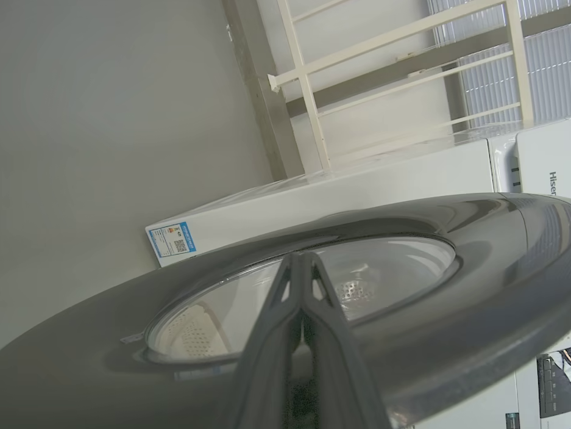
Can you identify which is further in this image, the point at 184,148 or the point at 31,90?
the point at 184,148

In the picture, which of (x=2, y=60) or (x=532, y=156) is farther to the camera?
(x=2, y=60)

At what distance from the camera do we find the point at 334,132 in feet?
3.814

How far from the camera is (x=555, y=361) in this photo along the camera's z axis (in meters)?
0.427

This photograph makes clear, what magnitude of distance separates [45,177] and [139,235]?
201 mm

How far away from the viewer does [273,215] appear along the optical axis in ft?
1.785

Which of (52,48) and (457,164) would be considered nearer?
(457,164)

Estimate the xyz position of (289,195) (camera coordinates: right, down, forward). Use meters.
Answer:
(0.007, -0.033, 0.523)

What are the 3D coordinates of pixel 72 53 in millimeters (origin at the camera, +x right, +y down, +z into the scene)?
(-411, -311, 575)

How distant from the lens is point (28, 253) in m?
0.470

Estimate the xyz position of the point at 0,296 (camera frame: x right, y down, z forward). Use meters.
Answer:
(-0.402, 0.115, 0.429)

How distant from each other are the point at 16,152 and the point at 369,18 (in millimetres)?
1004

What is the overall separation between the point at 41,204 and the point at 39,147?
9.5 cm

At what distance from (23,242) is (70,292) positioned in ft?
0.351

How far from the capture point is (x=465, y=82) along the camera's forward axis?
93.5cm

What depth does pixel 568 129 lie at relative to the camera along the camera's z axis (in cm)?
33.2

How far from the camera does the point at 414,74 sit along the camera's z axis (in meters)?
0.967

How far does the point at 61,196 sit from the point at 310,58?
2.923ft

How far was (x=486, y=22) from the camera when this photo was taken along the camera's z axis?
826 millimetres

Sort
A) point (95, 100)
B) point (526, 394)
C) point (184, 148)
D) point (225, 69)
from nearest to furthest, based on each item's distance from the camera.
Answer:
1. point (526, 394)
2. point (95, 100)
3. point (184, 148)
4. point (225, 69)

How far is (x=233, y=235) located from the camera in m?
0.590

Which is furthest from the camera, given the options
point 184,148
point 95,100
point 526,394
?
point 184,148

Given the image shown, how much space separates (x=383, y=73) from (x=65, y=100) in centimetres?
91.5
